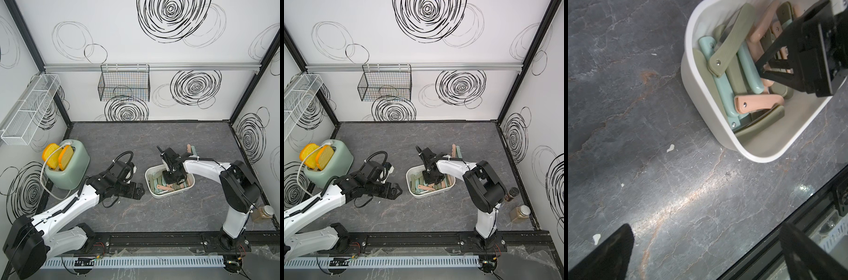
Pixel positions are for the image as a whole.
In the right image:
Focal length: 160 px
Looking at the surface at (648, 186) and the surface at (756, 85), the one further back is the surface at (756, 85).
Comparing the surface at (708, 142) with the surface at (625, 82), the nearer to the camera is the surface at (625, 82).
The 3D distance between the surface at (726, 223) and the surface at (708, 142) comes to 114 mm.
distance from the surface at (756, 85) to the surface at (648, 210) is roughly 200 mm
